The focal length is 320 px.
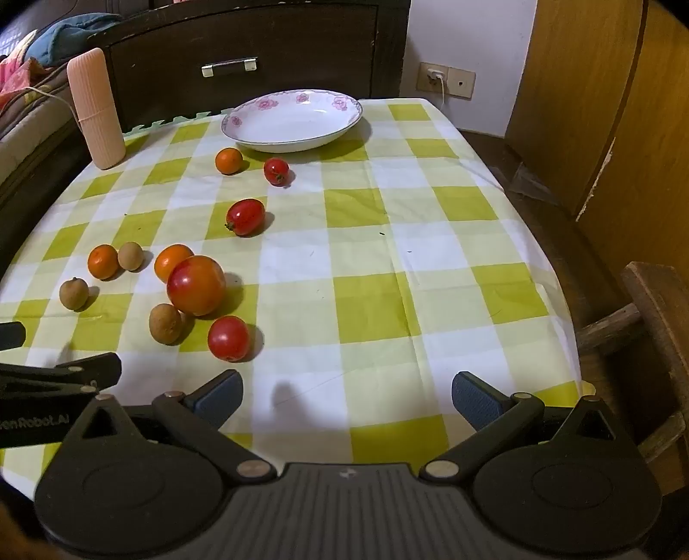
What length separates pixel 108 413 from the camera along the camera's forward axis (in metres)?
0.064

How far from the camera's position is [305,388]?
191 millimetres

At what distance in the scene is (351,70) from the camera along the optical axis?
0.416 meters

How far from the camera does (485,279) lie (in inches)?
9.55

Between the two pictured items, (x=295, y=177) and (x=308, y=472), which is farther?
(x=295, y=177)

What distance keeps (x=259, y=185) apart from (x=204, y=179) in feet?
0.242

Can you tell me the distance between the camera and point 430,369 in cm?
19.9

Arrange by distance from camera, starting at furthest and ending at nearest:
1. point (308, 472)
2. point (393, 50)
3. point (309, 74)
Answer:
point (309, 74) → point (393, 50) → point (308, 472)

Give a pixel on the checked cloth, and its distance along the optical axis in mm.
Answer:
(431, 259), 255 mm

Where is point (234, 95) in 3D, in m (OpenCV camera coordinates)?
(-0.185, -0.339, 0.432)

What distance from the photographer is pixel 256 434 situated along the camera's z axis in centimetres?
17.1

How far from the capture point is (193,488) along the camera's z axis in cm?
4.6

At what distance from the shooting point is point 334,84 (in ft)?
1.426

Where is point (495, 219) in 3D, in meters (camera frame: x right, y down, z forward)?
(0.147, -0.079, 0.286)

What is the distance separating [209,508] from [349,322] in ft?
0.595

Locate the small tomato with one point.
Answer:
(228, 338)

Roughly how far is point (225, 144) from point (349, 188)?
20.3 centimetres

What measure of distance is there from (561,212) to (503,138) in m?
0.389

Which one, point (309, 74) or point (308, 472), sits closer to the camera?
point (308, 472)
